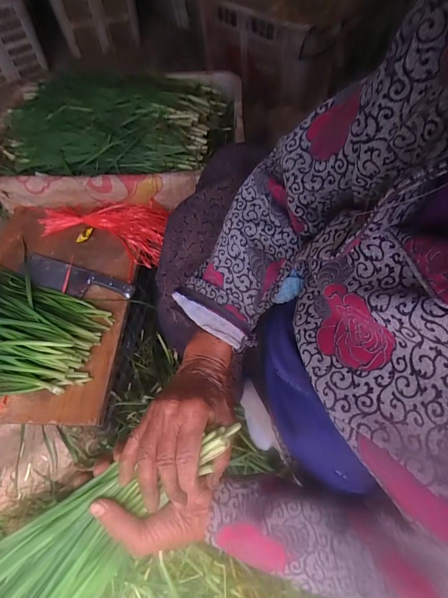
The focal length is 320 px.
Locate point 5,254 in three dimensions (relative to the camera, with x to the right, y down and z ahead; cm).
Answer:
(-51.7, -10.6, 76.8)

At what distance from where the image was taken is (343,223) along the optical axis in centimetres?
28.2

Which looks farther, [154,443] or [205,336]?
[205,336]

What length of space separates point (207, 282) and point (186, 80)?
908mm

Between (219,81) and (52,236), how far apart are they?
709mm

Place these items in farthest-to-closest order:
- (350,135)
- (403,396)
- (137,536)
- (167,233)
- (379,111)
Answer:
1. (167,233)
2. (137,536)
3. (350,135)
4. (379,111)
5. (403,396)

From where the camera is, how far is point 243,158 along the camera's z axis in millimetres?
567

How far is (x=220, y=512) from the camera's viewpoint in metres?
0.33

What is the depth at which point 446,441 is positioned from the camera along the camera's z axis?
18.1 cm

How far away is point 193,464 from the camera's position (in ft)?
0.95

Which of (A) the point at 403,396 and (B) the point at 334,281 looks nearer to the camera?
(A) the point at 403,396

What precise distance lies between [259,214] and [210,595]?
0.70m

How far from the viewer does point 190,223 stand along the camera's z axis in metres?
0.51

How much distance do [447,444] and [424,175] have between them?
5.74 inches

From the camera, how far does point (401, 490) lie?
197 mm

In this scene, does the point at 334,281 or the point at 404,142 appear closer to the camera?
the point at 404,142

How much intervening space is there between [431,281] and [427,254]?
0.064 feet

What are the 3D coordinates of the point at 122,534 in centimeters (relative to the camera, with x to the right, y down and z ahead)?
(-9.3, 21.7, 29.9)

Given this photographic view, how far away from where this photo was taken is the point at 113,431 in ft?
2.61

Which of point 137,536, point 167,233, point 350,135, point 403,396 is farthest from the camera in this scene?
point 167,233

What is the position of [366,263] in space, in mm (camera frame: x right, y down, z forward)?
(110, -27, 250)

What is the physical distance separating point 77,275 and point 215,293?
469mm

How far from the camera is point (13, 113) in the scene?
2.755 feet
